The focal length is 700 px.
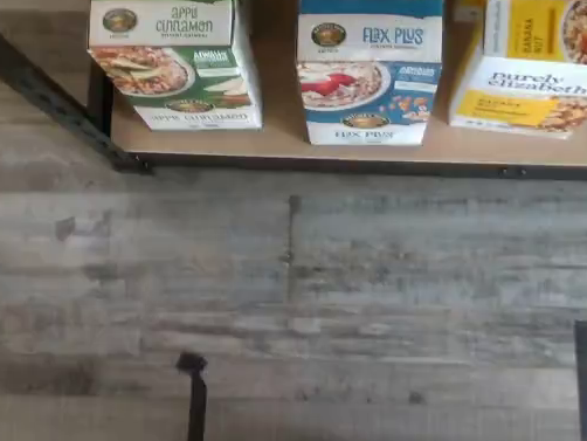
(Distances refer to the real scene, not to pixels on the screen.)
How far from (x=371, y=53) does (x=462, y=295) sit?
35.5cm

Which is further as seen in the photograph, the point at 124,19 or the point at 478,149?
the point at 478,149

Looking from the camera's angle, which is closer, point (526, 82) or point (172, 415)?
point (526, 82)

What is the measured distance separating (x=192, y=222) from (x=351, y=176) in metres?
0.21

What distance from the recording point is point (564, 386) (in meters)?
0.80

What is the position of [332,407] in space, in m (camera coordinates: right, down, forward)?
(0.046, 0.222, 0.827)

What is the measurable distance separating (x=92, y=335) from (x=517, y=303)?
1.688 feet

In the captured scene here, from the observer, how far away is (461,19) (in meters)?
0.81

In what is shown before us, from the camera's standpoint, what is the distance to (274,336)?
84.7cm

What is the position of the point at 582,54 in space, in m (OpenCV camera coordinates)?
(0.244, -0.139, 0.594)

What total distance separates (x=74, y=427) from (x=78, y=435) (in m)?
0.01

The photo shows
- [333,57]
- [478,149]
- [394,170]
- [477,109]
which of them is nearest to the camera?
[333,57]

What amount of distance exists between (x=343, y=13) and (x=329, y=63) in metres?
0.04

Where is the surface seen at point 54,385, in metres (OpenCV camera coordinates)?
(-0.289, 0.200, 0.866)

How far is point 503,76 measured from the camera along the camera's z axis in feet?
2.06

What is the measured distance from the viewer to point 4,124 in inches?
36.53

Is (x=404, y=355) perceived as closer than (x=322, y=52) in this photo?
No

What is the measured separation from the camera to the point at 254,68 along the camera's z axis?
2.450 ft

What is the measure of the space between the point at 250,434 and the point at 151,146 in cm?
35.5

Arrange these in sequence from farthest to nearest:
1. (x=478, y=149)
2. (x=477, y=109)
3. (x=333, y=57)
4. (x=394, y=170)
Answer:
1. (x=394, y=170)
2. (x=478, y=149)
3. (x=477, y=109)
4. (x=333, y=57)

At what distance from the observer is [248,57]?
2.313 feet

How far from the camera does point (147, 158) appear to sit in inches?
33.36

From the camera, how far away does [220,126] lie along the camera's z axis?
2.616ft
